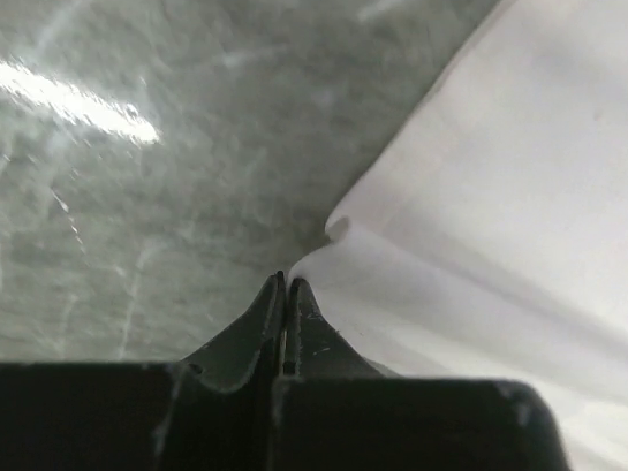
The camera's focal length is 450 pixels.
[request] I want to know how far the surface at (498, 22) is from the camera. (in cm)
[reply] Looks like 14.7 centimeters.
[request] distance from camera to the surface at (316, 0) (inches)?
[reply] Somewhere near 5.3 inches.
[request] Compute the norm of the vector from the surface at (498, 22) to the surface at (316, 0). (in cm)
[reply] That's roughly 6.1 centimeters.
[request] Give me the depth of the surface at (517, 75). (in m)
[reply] Roughly 0.156 meters.
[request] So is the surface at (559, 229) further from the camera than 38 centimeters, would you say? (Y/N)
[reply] N.
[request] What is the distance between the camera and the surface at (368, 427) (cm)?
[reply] 3.1 centimeters, roughly.
